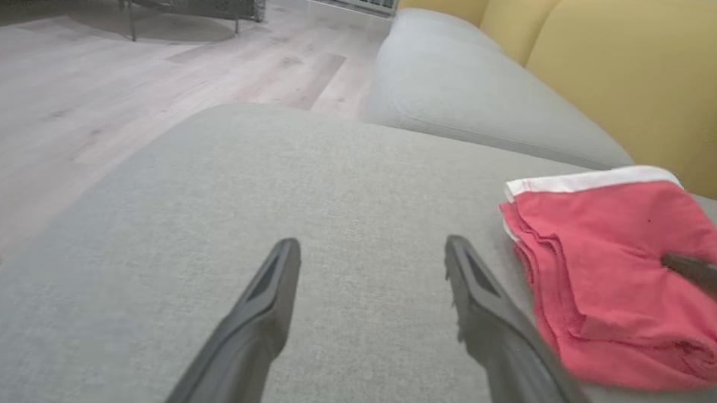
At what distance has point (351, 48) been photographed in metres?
2.755

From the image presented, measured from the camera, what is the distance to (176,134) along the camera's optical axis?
15.97 inches

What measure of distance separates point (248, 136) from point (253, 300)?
0.357 meters

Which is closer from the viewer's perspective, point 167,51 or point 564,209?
point 564,209

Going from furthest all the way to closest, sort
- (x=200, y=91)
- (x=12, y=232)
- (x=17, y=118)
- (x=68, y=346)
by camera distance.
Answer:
(x=200, y=91)
(x=17, y=118)
(x=12, y=232)
(x=68, y=346)

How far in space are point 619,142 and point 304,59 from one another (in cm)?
178.5

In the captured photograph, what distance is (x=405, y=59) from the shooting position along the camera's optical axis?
3.413ft

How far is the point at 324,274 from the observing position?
25.2cm

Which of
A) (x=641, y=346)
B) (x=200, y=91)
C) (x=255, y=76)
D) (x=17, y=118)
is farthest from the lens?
(x=255, y=76)

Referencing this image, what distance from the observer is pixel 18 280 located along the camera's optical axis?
22.3 centimetres

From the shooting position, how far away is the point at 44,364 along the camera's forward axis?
0.182 m

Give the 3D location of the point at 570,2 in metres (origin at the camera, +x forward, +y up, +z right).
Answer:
(1.357, 0.748, 0.794)

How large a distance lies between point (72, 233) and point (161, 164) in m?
0.105

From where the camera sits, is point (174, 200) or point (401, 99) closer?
point (174, 200)

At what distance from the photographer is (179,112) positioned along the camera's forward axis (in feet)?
4.228

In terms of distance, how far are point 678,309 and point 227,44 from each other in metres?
2.362

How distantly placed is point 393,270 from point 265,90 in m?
1.533

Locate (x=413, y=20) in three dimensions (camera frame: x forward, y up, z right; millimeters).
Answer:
(1945, 947, 288)

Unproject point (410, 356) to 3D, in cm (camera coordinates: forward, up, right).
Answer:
(21.4, -9.2, 3.1)

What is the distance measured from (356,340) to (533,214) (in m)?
0.168

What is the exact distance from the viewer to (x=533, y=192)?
29.3 cm

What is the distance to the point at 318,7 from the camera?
3771 millimetres

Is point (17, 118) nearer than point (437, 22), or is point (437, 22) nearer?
point (17, 118)
